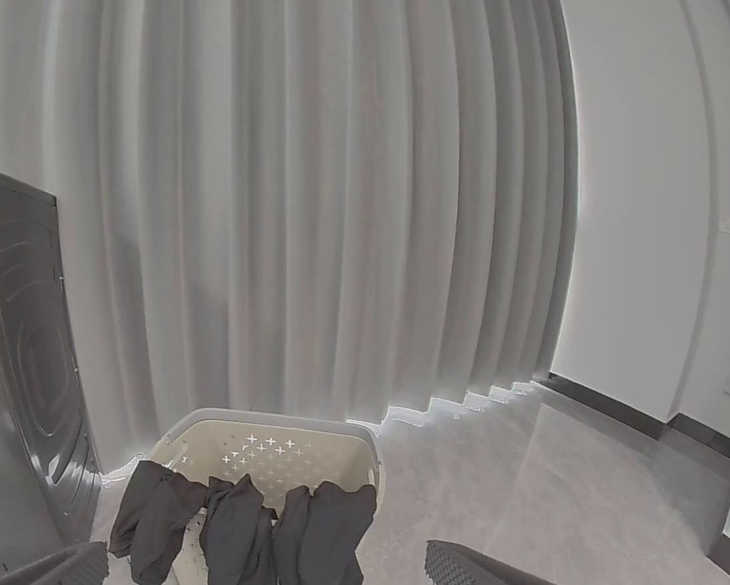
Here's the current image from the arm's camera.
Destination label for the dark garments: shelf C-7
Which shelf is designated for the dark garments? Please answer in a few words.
Shelf C-7
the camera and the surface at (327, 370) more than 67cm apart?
yep
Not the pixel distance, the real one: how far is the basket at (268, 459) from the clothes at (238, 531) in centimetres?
roughly 28.2cm
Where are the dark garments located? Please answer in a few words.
Over the basket's edge
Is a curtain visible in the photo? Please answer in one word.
Yes
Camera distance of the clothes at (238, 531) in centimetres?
roughly 35.7cm
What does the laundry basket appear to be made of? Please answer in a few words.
Plastic
